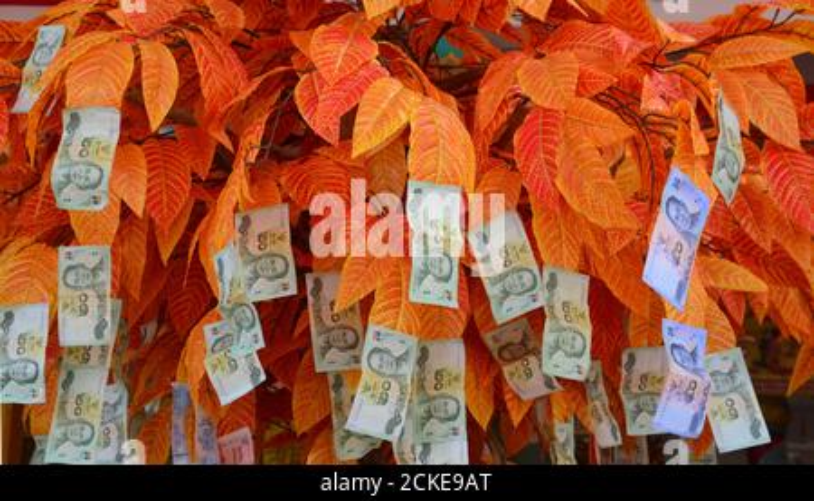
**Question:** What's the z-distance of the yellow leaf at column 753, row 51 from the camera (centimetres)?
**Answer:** The depth is 251.8 centimetres.

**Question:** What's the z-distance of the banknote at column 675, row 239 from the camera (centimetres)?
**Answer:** The depth is 231.9 centimetres.

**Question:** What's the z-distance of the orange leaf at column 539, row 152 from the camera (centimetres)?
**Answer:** The depth is 237.3 centimetres.

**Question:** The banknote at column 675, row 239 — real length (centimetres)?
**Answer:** Roughly 13.8 centimetres at its longest.

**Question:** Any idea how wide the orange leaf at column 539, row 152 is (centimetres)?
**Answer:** Somewhere near 4.7 centimetres.

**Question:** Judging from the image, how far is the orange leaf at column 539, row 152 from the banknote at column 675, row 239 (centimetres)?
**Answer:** Somewhere around 18.6 centimetres.

